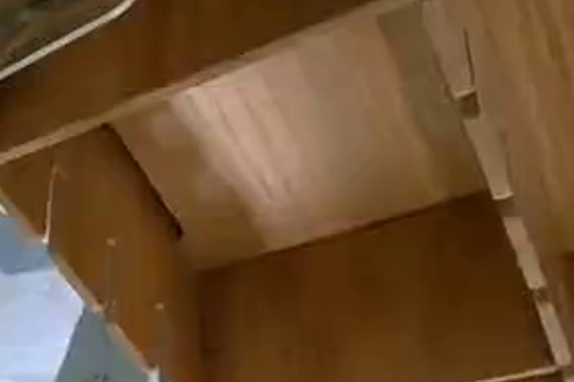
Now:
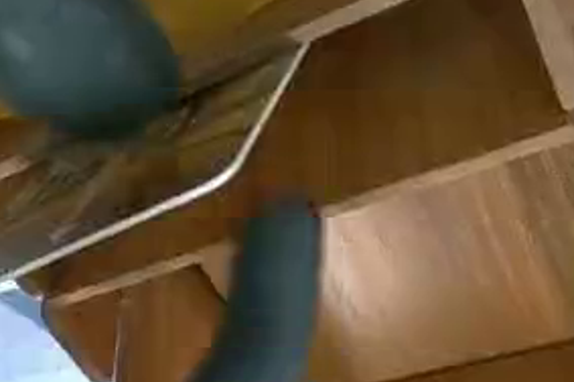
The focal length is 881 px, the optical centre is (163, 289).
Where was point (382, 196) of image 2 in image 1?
[263, 55]
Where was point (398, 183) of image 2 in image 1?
[274, 42]
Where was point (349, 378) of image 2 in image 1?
[262, 245]
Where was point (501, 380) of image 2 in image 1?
[388, 241]
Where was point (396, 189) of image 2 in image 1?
[273, 49]
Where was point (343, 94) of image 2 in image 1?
out of view
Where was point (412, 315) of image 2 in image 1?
[311, 185]
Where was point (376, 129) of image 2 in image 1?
out of view
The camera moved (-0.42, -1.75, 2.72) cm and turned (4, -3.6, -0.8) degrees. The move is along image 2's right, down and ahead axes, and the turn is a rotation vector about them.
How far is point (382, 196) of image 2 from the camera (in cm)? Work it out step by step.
In image 1: (263, 55)
Lens distortion: small
Corrected for the turn = (263, 55) rotated by (-4, 3.6, 0.8) degrees = (320, 120)
Shift in y = 120 − 196 = -76 px
Pixels from centre = 120 − 289 = -169 px
Depth = (focal length × move down − pixels from centre × move ahead) / shift = (881 × (-1.75) − (-169) × 2.72) / (-76) = (-1541.75 − (-459.68)) / (-76) = -1082.07 / (-76) = 14.2 cm
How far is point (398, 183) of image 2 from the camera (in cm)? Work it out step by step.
In image 1: (274, 42)
Lens distortion: small
Corrected for the turn = (274, 42) rotated by (-4, 3.6, 0.8) degrees = (331, 107)
Shift in y = 107 − 183 = -76 px
Pixels from centre = 107 − 289 = -182 px
Depth = (focal length × move down − pixels from centre × move ahead) / shift = (881 × (-1.75) − (-182) × 2.72) / (-76) = (-1541.75 − (-495.04)) / (-76) = -1046.71 / (-76) = 13.8 cm
